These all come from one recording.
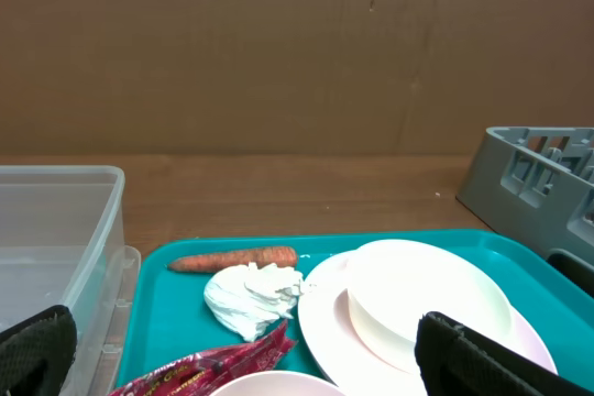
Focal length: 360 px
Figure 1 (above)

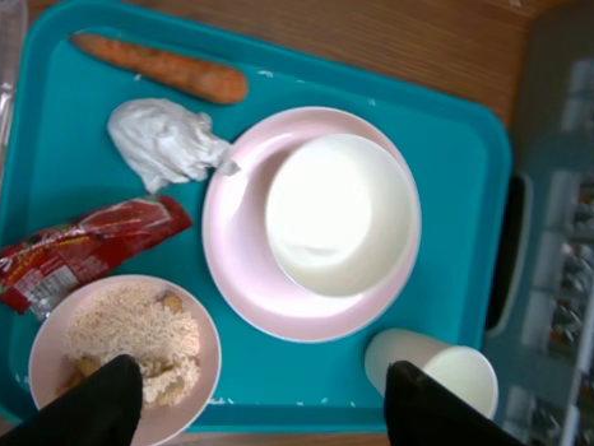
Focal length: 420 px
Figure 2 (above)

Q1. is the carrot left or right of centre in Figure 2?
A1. left

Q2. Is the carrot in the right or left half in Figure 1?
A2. left

